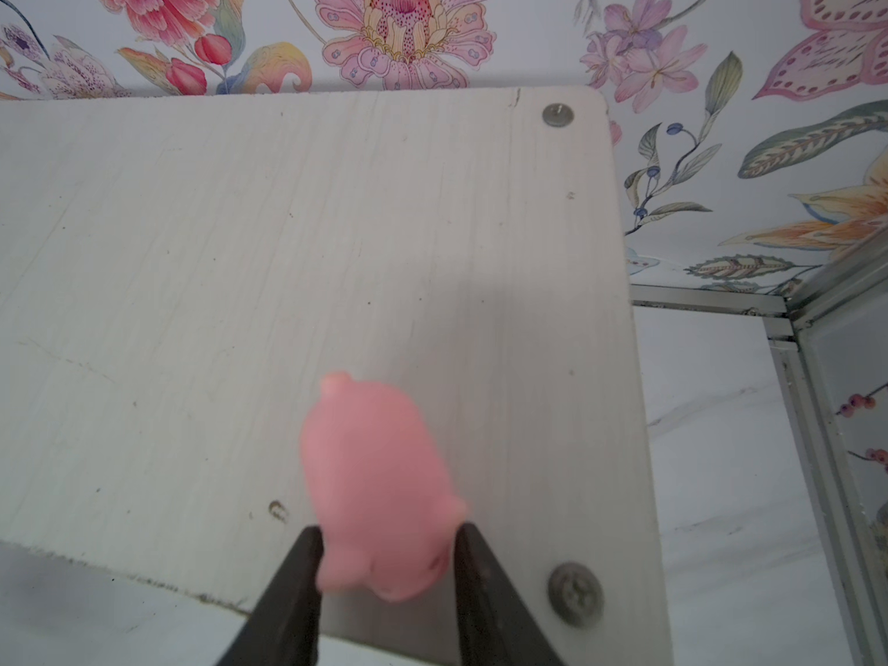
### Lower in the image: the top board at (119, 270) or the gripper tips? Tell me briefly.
The gripper tips are lower in the image.

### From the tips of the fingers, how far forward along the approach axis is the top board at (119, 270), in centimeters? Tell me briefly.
Approx. 9.0 centimetres.

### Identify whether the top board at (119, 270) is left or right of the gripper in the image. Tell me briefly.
Left for the top board at (119, 270).

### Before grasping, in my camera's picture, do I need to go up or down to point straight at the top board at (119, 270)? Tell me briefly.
Looks like up.

